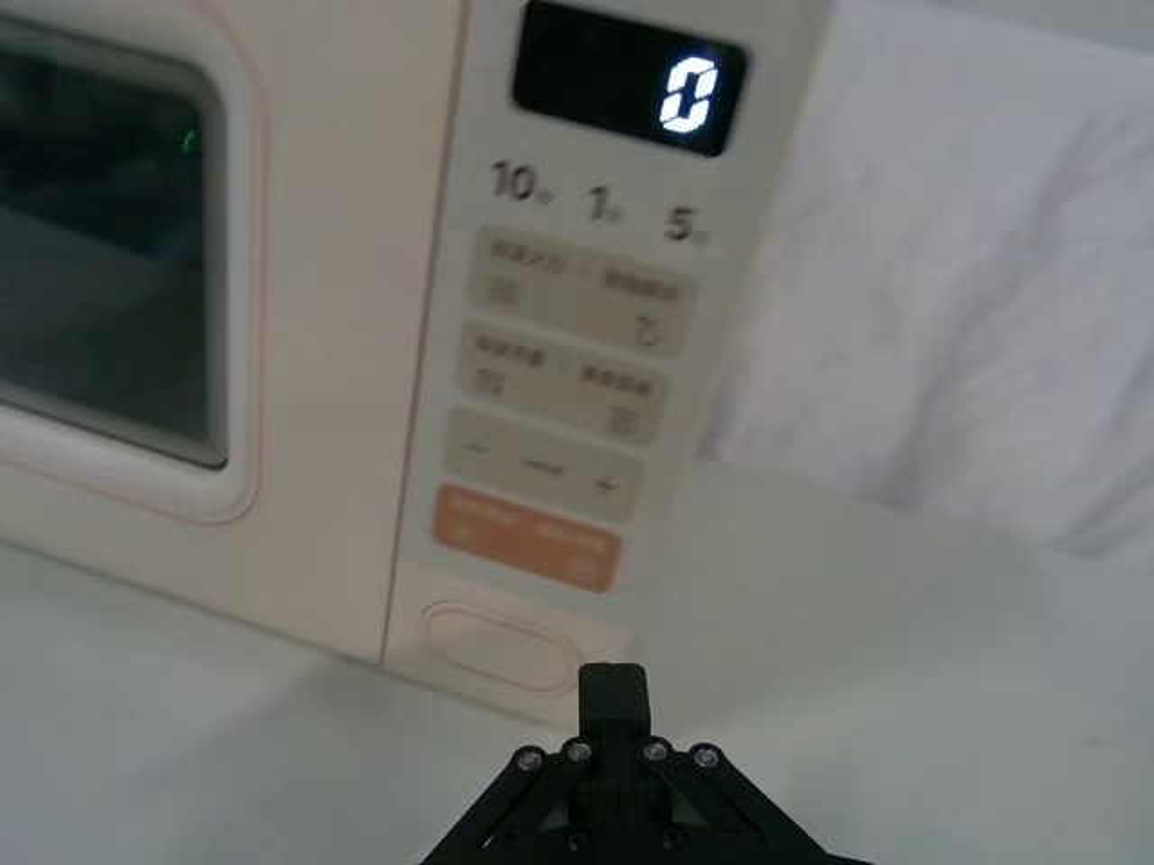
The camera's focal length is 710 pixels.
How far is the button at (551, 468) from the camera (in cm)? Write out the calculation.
True size: about 5.8 cm
Edge pixels: (447, 438), (637, 494)
Size in the image = sqrt((637 - 447)^2 + (494 - 438)^2) = 198 px
Depth = focal length * true size / size in the image = 710 * 5.8 / 198 = 20.8 cm
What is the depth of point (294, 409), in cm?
21.7
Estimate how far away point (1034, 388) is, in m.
0.514
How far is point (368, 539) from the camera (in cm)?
23.2
